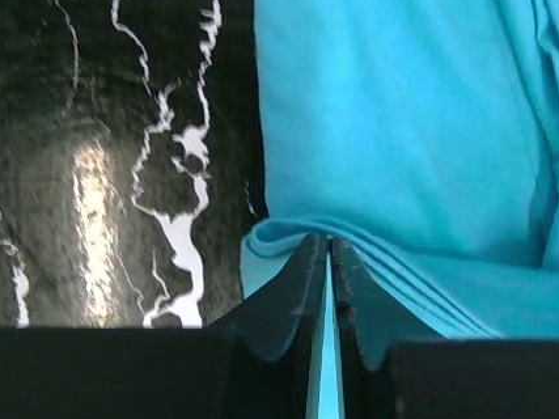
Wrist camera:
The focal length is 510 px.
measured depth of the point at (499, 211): 0.171 m.
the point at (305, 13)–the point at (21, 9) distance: 0.081 m.
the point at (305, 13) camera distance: 0.152 m.
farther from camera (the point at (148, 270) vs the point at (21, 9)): The point at (148, 270).
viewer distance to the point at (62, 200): 0.166 m.
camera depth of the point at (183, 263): 0.176 m.
